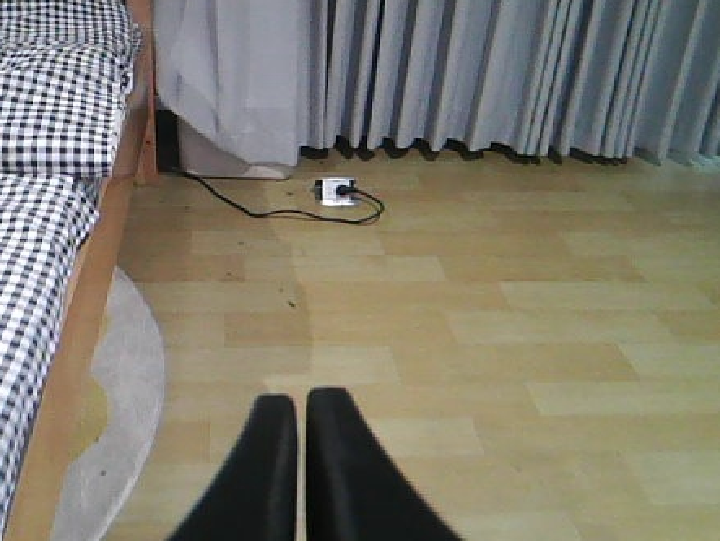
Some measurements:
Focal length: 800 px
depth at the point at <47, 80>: 1.3 m
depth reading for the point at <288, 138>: 2.3 m
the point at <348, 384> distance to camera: 1.6 m
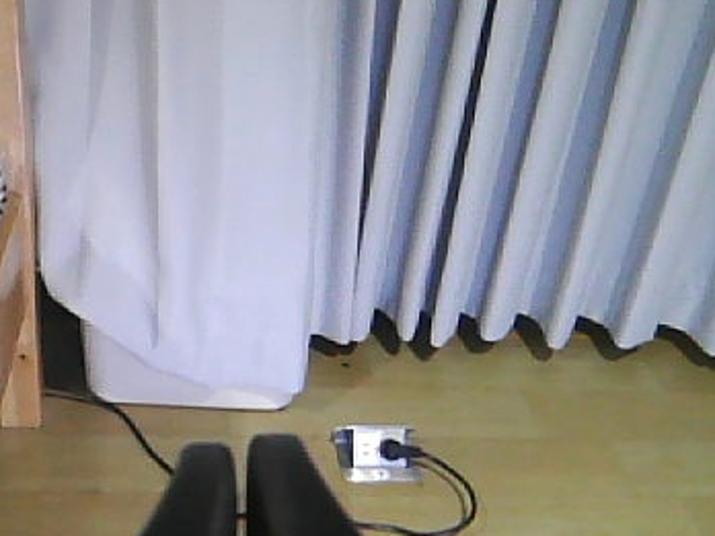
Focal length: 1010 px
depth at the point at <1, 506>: 1.4 m
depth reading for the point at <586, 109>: 1.7 m
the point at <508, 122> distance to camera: 1.6 m
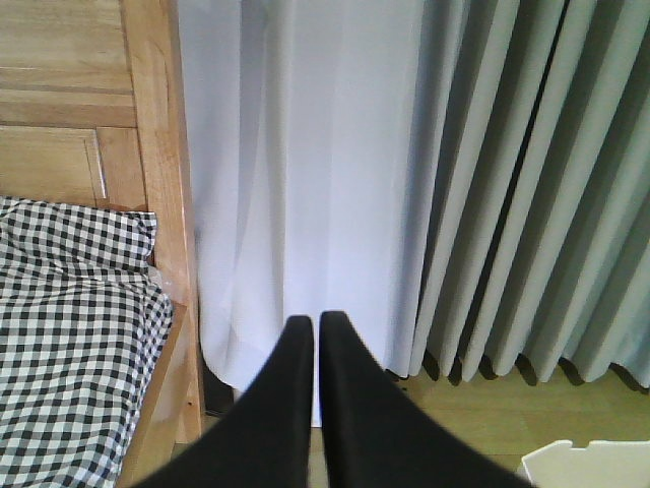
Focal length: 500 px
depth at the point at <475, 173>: 1.1 m
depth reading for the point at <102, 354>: 0.7 m
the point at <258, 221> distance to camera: 1.0 m
